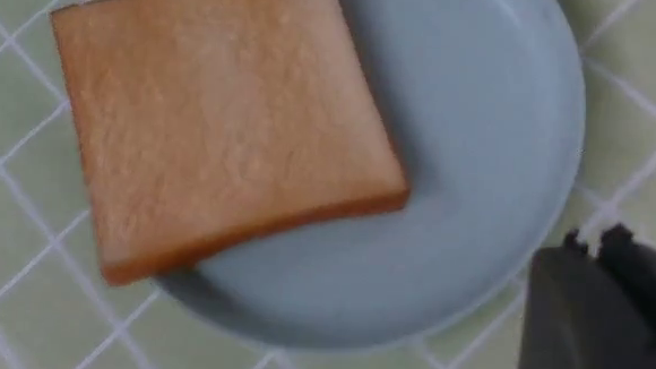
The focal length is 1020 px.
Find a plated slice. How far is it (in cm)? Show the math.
Pixel: (219, 102)
Opposite edges: (79, 150), (363, 72)
Apparent size = √((363 − 79)² + (150 − 72)²) = 295 px
Real size ≈ 11.8 cm
Depth = focal length × real size ÷ apparent size = 1020 × 11.8 ÷ 295 = 40.8 cm
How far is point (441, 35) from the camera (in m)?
0.423
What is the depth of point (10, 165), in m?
0.472
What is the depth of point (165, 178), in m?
0.399
